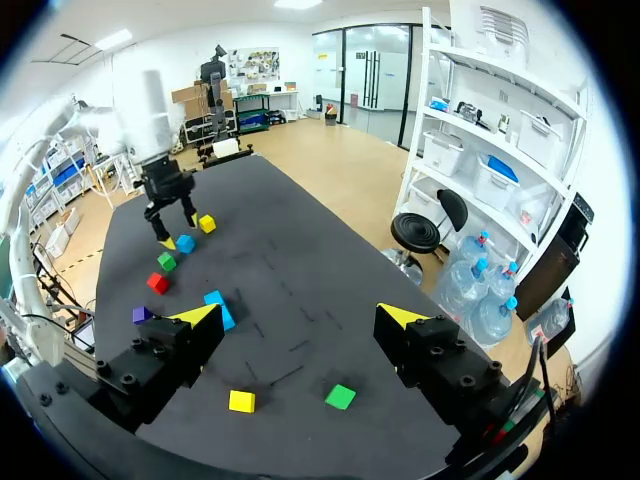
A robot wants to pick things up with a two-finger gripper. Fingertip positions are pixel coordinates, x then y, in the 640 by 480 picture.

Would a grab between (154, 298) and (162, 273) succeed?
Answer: Yes

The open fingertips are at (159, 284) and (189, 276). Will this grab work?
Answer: No

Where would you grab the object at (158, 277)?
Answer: [[146, 291], [174, 280]]

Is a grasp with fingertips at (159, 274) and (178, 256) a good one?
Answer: Yes

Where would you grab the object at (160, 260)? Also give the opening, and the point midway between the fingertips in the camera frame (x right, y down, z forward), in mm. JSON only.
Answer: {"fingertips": [[158, 273], [177, 255]], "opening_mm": 64, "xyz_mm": [-317, 73, 406]}

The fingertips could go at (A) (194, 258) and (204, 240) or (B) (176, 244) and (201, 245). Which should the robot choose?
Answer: B

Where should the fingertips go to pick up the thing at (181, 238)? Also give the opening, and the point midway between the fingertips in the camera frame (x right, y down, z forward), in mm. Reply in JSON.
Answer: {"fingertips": [[174, 246], [199, 248]], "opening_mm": 77, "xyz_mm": [-286, 34, 448]}

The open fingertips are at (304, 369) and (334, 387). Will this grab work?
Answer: No

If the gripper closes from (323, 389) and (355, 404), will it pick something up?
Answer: Yes

